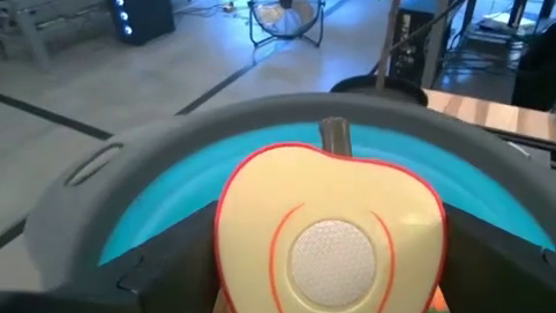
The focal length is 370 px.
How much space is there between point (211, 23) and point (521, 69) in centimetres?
266.7

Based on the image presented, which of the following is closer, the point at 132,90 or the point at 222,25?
the point at 132,90

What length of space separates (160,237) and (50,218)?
0.10m

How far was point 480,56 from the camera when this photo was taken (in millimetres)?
2267

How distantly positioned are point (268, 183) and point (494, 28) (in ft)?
9.10

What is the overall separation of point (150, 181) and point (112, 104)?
249.1 cm

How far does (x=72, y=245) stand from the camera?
0.475 feet

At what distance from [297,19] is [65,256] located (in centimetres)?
297.0

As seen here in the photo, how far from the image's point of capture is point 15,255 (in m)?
1.53

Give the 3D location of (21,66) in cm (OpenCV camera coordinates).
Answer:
(-200.7, -70.7, 301.1)

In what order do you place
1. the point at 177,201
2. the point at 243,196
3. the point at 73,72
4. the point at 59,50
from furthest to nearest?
the point at 59,50
the point at 73,72
the point at 177,201
the point at 243,196

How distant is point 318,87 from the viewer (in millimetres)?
2437

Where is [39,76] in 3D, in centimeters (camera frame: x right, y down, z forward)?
(-175.7, -59.0, 283.6)

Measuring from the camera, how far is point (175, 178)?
19.8cm

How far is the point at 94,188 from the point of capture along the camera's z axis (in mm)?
168

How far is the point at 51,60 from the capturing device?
305.7 cm

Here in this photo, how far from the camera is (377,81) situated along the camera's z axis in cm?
45.0

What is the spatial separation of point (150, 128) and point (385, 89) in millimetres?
349

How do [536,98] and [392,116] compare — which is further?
[536,98]

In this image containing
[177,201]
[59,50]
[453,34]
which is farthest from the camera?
[59,50]

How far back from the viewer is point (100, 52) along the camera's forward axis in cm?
313.6

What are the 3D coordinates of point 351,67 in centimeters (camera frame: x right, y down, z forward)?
(52.4, -63.2, 262.9)
